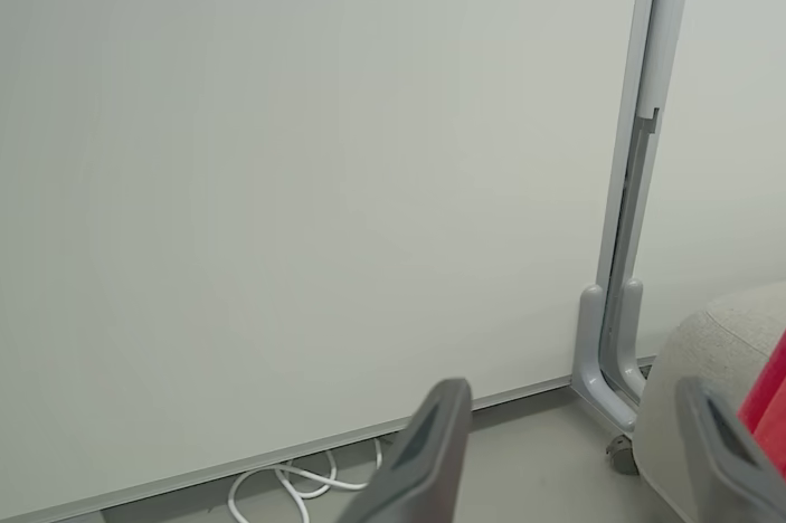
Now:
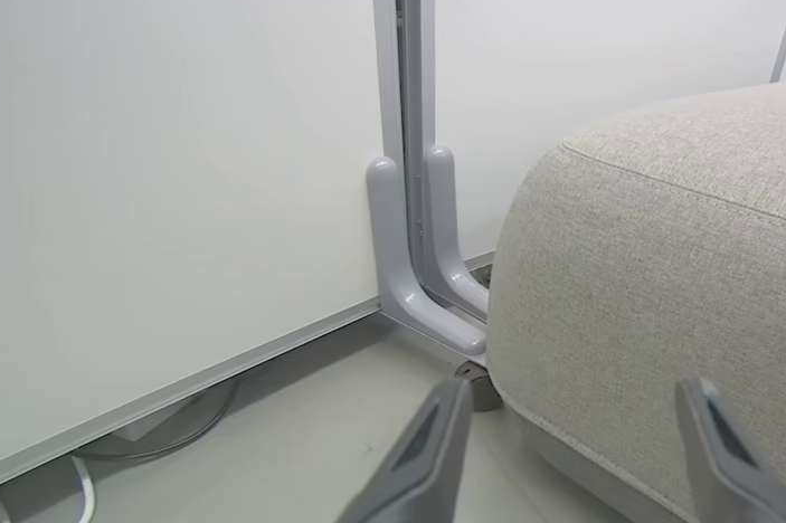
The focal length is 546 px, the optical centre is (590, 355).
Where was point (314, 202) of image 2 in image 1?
[545, 310]
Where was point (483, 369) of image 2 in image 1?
[630, 442]
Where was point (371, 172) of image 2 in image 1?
[584, 294]
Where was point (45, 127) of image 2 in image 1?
[421, 260]
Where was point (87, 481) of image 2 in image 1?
[380, 456]
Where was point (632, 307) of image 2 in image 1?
hidden
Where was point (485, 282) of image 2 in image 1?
[646, 378]
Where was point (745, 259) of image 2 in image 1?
out of view
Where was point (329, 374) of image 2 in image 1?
[527, 423]
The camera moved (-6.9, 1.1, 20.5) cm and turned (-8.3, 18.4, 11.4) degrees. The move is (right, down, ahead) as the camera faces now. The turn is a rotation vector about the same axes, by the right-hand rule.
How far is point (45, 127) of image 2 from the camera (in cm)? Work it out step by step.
Match in image 1: (421, 260)
Lens distortion: too large to triangulate
Depth by eye ≈ 34.5 cm
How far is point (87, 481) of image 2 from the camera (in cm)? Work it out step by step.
Match in image 1: (380, 456)
Lens distortion: too large to triangulate
Depth by eye ≈ 47.8 cm
